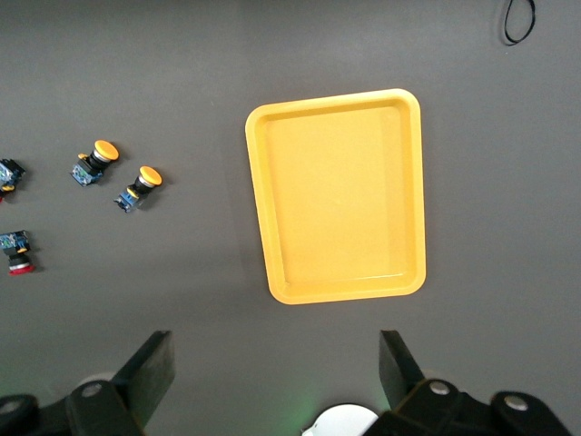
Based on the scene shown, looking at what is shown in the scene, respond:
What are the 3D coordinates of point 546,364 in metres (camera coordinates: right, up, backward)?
(0.465, -0.267, -0.639)

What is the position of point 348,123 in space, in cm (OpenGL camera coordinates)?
(8.7, 15.2, -55.4)

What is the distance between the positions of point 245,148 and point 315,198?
0.464 feet

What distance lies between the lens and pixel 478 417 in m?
0.098

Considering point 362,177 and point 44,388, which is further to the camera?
point 44,388

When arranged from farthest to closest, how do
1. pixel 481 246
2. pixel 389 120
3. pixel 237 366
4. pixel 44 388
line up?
pixel 44 388, pixel 237 366, pixel 481 246, pixel 389 120

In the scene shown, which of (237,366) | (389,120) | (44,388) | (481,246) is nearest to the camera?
(389,120)

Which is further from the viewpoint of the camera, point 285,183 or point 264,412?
point 264,412

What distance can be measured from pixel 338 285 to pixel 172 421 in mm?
464

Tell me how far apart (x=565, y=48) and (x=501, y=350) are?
506mm

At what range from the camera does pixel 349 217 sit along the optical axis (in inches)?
23.33

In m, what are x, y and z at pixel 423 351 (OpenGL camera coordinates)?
(0.242, -0.244, -0.648)

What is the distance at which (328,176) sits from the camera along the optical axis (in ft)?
1.894

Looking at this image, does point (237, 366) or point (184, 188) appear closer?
point (184, 188)

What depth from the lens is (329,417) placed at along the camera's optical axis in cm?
67.0

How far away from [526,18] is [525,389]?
636 mm

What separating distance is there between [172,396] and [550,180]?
0.798m

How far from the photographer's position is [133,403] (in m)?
0.115

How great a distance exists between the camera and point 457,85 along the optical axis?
53.3 centimetres

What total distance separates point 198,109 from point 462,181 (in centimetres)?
44.4

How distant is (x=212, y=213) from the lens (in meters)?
0.609

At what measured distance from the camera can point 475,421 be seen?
0.318ft

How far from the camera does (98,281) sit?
656 mm
